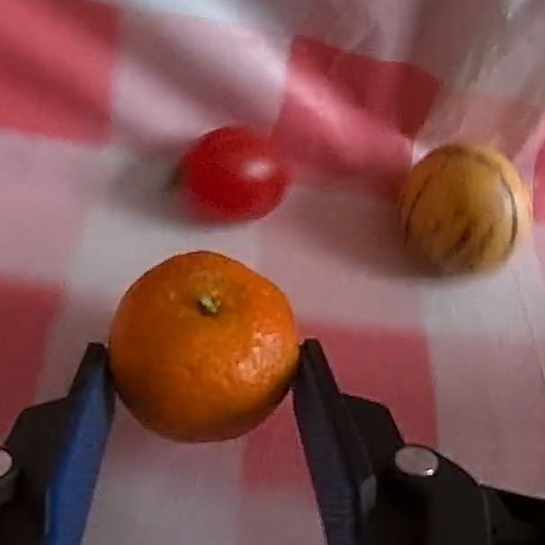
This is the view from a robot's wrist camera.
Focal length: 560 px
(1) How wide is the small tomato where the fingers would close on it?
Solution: 3.2 centimetres
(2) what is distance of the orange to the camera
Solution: 10.2 centimetres
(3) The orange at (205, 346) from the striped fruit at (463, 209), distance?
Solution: 9.6 centimetres
